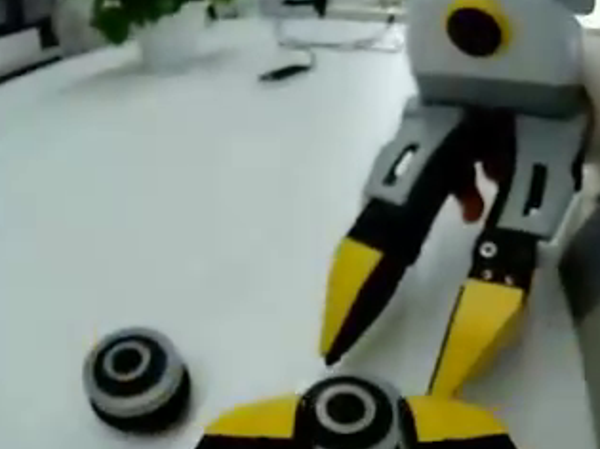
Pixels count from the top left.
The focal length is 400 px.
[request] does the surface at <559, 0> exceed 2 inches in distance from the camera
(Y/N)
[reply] Y
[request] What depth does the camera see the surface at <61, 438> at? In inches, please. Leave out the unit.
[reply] 5.0
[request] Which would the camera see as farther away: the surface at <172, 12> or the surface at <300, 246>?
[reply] surface at <172, 12>
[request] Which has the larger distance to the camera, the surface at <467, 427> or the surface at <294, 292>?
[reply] surface at <294, 292>
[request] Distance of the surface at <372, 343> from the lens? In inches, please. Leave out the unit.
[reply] 6.8
